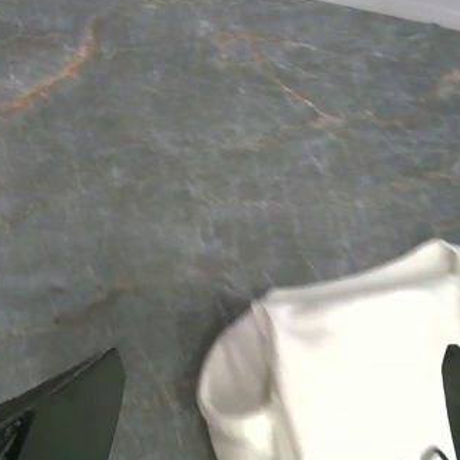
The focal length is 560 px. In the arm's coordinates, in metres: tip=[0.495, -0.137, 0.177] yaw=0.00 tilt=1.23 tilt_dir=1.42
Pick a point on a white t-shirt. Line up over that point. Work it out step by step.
White t-shirt: at (323, 397)
Going straight down, the gripper lands at: (167, 419)
Offset right in the image ≈ 0.068 m
Offset up in the image ≈ 0.009 m
Image right, in the arm's axes = (cos(yaw), sin(yaw)) = (cos(0.00), sin(0.00)) = (1.000, 0.000)
Image up, in the arm's axes = (-sin(yaw), cos(yaw)) = (0.000, 1.000)
Move = offset right · image right + offset up · image up = 0.068 · (1.000, 0.000) + 0.009 · (0.000, 1.000) = (0.068, 0.009) m
Goal = tip + move = (0.495, -0.137) + (0.068, 0.009) = (0.563, -0.128) m
Distance to move = √(0.068² + 0.009²) = 0.069 m
Already lined up (within 0.02 m)? 0.069 ≥ 0.02, so no
